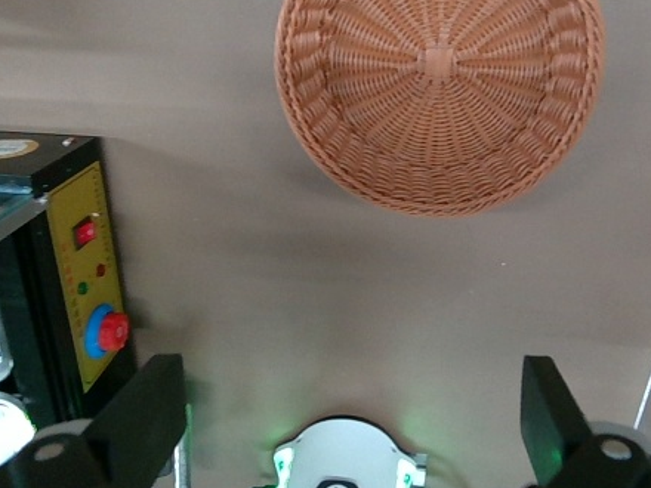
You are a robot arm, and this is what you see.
fingertips to the basket @ (438, 48), full move in tool frame pls
(1) 5.1 cm left, 11.3 cm down, 41.1 cm forward
(2) 5.1 cm right, 11.3 cm up, 41.1 cm forward
(3) 5.1 cm right, 11.3 cm down, 41.1 cm forward
(4) 5.1 cm left, 11.3 cm up, 41.1 cm forward

(2)

